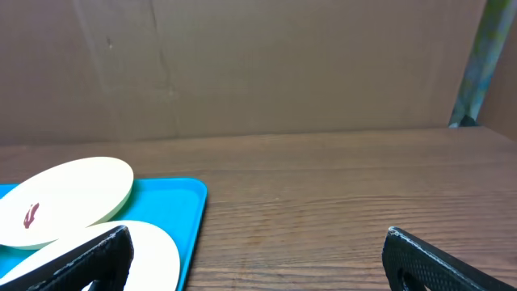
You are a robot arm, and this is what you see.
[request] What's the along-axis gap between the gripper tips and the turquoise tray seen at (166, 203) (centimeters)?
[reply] 25.7 centimeters
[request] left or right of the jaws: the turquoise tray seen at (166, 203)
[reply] left
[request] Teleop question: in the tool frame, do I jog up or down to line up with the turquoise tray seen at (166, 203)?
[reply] down
